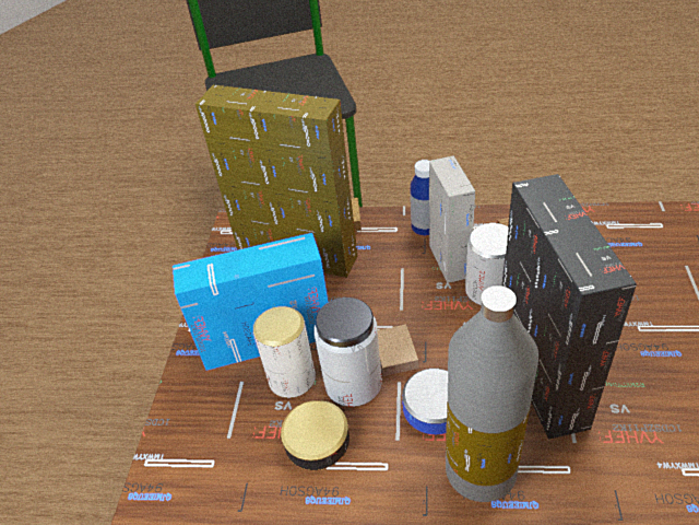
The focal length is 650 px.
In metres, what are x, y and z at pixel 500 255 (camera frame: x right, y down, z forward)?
(0.213, -0.010, 0.908)

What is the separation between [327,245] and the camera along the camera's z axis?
101.8 cm

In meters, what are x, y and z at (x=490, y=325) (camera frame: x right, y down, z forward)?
(0.129, 0.057, 0.589)

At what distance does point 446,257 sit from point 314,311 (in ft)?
0.75

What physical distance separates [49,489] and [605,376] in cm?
149.1

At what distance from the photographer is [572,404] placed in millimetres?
769

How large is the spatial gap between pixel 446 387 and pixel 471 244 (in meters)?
0.21

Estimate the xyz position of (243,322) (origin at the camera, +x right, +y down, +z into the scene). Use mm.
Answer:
(-147, 82, 900)

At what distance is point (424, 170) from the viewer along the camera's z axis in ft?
3.38

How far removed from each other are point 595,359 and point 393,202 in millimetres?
1707

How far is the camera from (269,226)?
3.397 ft

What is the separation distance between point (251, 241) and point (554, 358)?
53.9cm

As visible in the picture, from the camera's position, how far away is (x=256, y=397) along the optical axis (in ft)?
2.98

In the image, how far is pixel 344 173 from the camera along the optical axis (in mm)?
955

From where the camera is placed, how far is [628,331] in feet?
3.04

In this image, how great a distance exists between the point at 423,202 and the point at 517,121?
1.80m

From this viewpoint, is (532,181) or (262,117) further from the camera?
(262,117)

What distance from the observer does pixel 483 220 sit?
3.697ft

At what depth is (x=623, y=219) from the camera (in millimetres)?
1096
